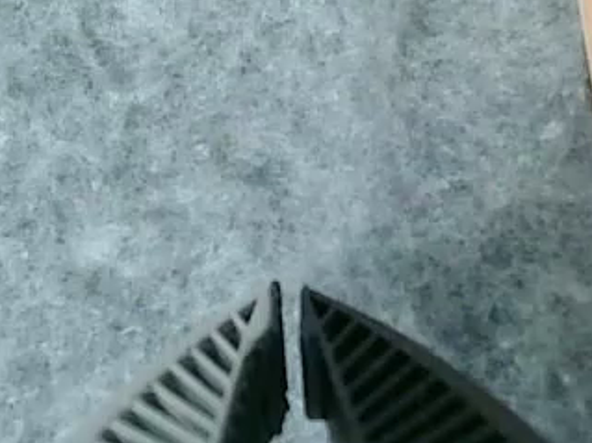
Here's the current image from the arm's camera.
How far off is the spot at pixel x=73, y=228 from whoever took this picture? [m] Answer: 0.162 m
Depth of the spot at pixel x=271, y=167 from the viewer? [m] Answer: 0.151 m
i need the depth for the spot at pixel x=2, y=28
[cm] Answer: 17.6 cm
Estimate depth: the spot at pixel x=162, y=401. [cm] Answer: 10.1 cm
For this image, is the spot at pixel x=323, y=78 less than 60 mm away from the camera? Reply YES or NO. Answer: NO
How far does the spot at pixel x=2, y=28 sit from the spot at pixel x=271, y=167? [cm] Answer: 6.7 cm
